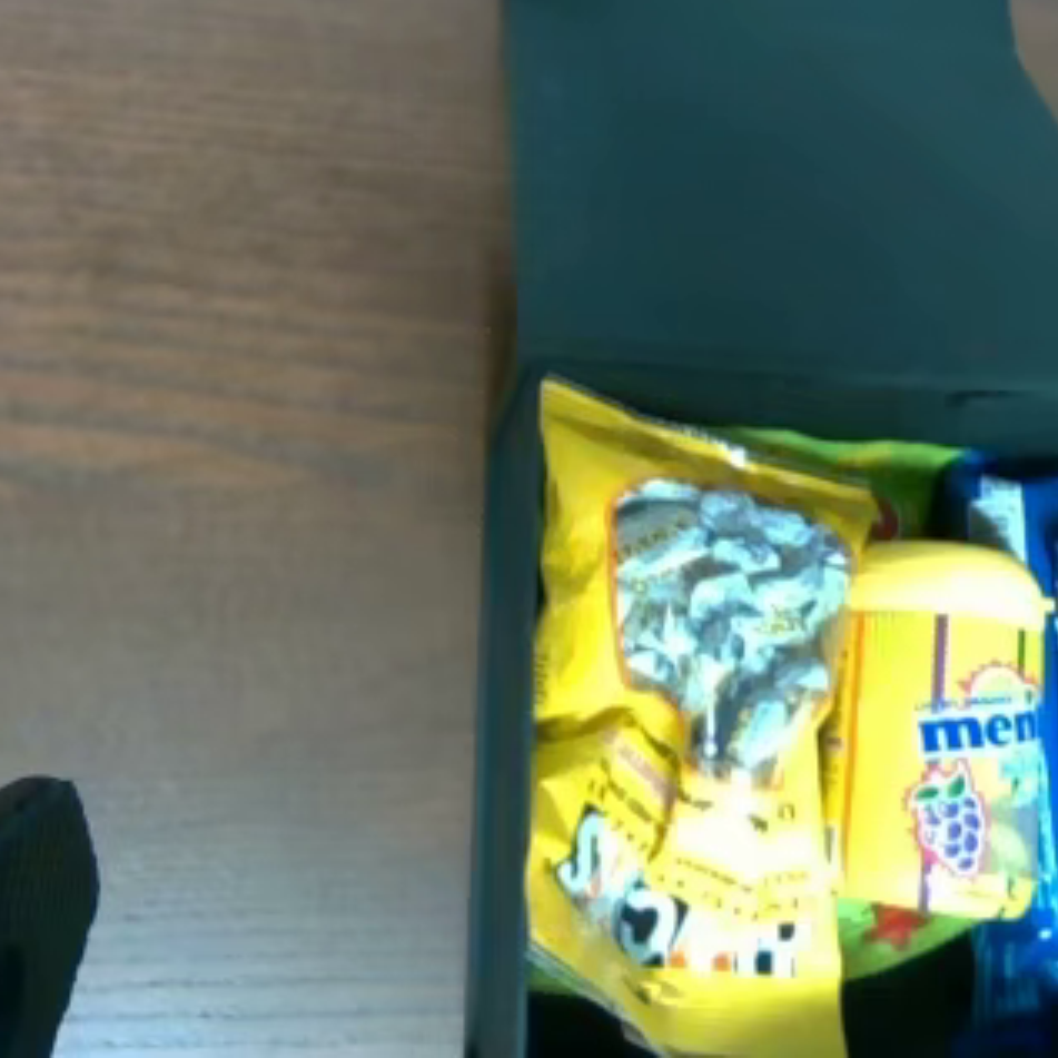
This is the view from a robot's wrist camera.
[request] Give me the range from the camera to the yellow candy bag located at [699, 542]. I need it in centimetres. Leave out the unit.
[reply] 27.0
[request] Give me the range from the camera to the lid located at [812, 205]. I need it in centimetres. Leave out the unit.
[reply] 32.4
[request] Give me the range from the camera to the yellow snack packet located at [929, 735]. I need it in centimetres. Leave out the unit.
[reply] 27.2
